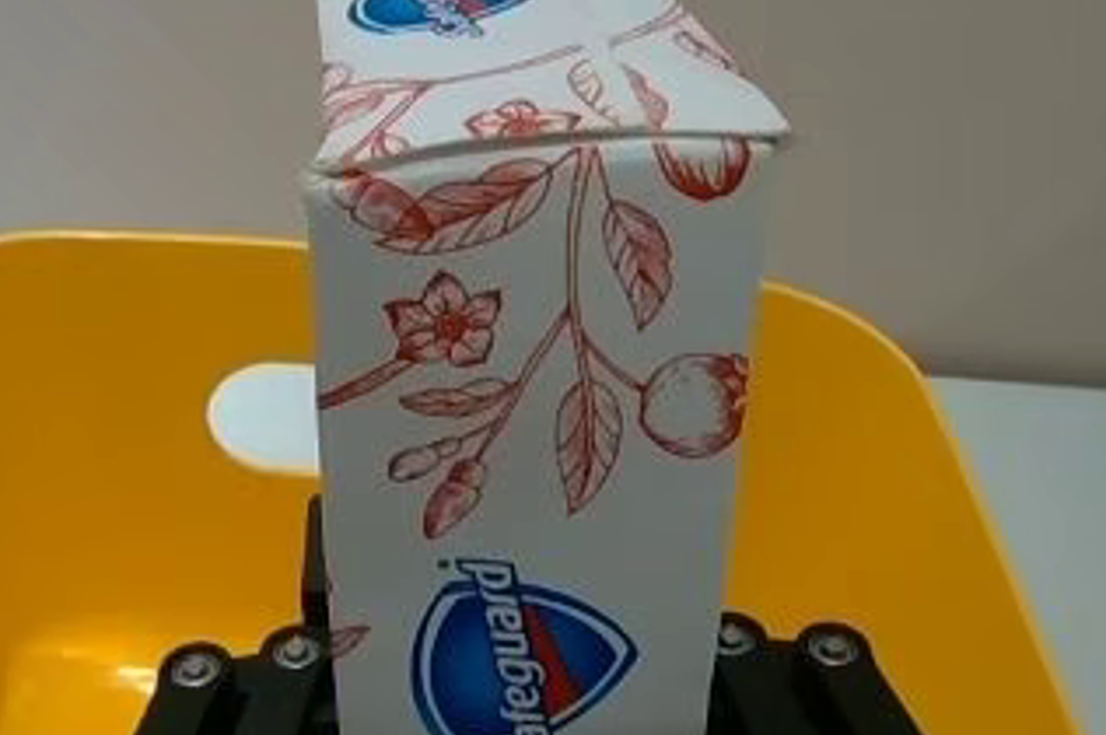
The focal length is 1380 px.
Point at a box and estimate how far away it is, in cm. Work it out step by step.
Location: (526, 418)
Endpoints: (317, 378), (747, 359)
Size in the image = √((747 − 317)² + (378 − 359)²) = 430 px
True size ≈ 3.5 cm
Distance from the camera = focal length × true size ÷ size in the image = 1380 × 3.5 ÷ 430 = 11.2 cm
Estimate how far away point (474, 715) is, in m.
0.13
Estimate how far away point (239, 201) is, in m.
0.43
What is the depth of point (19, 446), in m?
0.30
